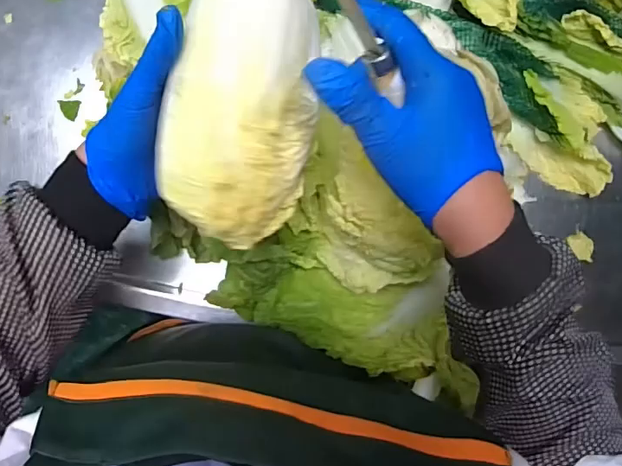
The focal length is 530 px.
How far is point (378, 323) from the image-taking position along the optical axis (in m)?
0.482

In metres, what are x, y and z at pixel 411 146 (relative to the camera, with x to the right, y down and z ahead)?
(0.052, -0.043, 0.269)

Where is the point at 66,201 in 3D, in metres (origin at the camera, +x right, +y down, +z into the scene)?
(-0.157, -0.018, 0.316)

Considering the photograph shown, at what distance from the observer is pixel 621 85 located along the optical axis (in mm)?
517

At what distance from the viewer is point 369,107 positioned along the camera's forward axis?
25.4 cm

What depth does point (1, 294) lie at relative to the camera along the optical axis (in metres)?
0.281

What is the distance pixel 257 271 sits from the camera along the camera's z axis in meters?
0.471

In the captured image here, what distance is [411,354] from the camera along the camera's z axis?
0.446m

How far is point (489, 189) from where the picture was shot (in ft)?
0.877

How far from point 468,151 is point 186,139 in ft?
0.513

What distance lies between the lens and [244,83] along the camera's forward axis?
28.0cm

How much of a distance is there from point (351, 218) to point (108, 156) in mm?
181

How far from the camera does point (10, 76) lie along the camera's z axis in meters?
0.487

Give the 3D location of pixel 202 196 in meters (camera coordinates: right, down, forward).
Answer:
(-0.059, -0.020, 0.285)
